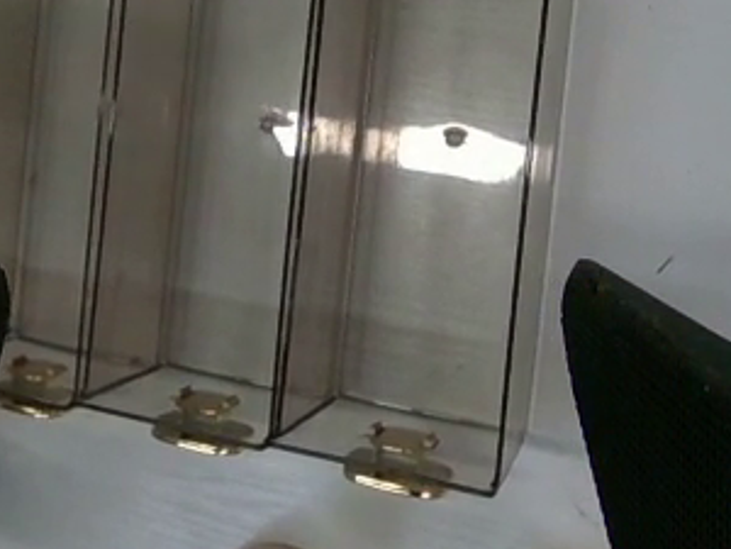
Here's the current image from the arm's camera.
Prompt: Taking point 685,486 as the reference, how far behind it is point 242,230 in depth?
A: 30 cm
B: 9 cm
C: 54 cm
D: 17 cm
Response: A

Prompt: Point 20,47 is how far from the camera?
A: 43 cm
B: 19 cm
C: 12 cm
D: 28 cm
Response: A

Prompt: What's the camera depth reading for point 405,32?
A: 13 cm
B: 37 cm
C: 26 cm
D: 18 cm
Response: B

Prompt: Along the viewing direction, how far away is point 481,423?
A: 19 cm
B: 38 cm
C: 14 cm
D: 27 cm
Response: B

Prompt: Is point 120,169 nearer than 60 cm to the camera or not?
A: Yes
B: No
Response: A

Prompt: Please determine how far apart point 120,169 and point 405,32 are.
A: 27 cm
B: 14 cm
Response: B

